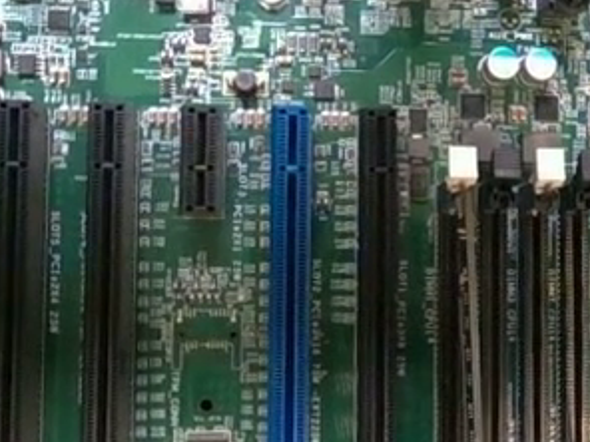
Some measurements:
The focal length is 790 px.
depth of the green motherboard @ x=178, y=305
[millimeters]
192

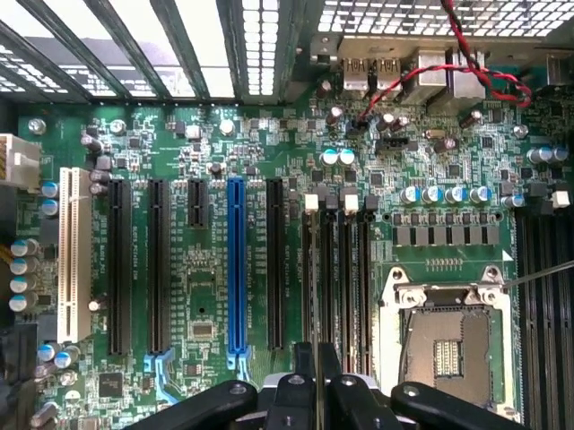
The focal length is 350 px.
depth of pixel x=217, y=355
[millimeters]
189

